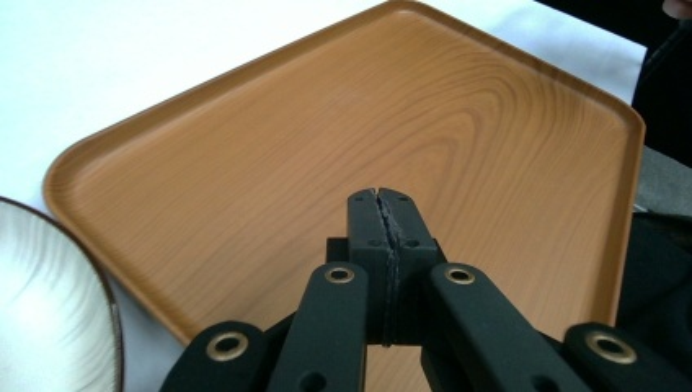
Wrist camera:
Which one's nearer, the point at (230, 20) or the point at (589, 262)?
(A) the point at (230, 20) (B) the point at (589, 262)
=> B
By how much does the camera's distance to the point at (115, 61) exceed its distance to the point at (537, 281)?
(A) 3.7 inches (B) 6.2 inches (C) 2.2 inches
=> C
What is the distance between the camera and the point at (278, 133)?
(A) 6.4 inches (B) 9.1 inches
=> B
